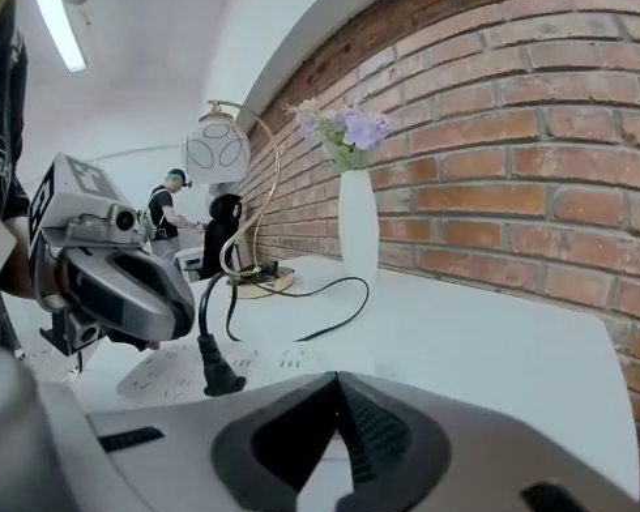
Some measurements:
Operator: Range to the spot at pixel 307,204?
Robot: Roughly 28.4 inches.
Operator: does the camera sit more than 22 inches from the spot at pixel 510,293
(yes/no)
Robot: No.
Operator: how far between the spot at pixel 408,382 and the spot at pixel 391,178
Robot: Roughly 15.7 inches.
